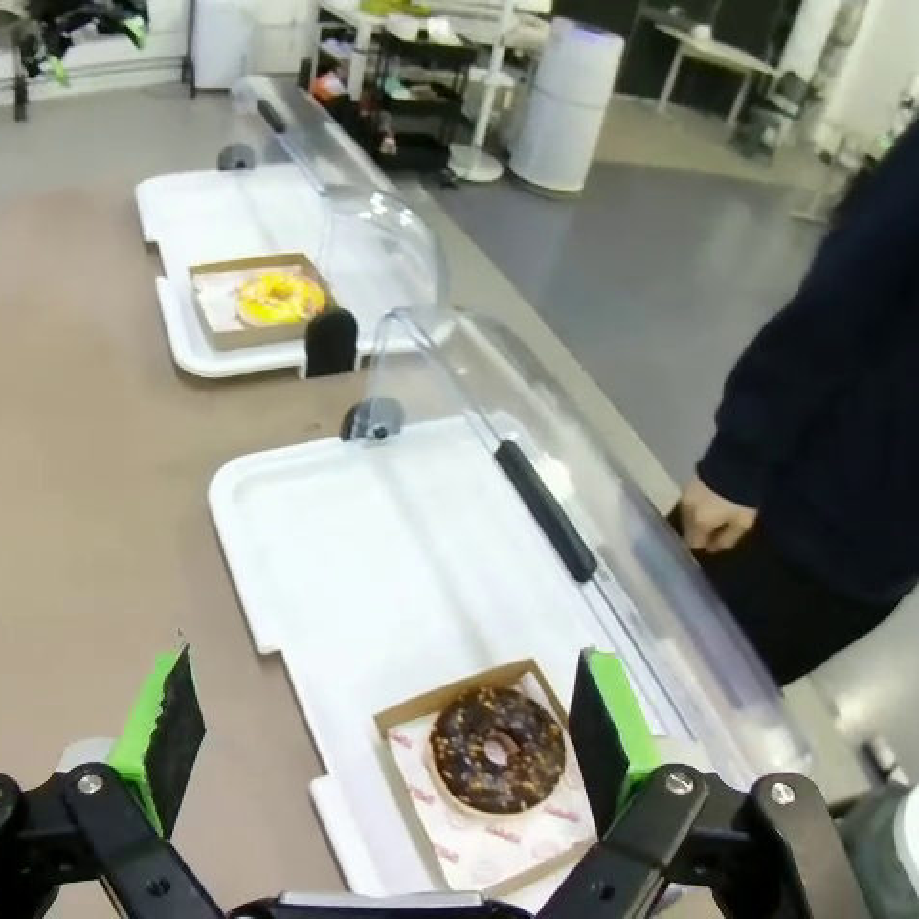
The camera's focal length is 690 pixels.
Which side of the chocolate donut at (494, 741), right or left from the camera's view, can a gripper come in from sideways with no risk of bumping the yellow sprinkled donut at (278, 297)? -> right
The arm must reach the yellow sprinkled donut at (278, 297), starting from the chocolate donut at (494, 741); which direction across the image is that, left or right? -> left
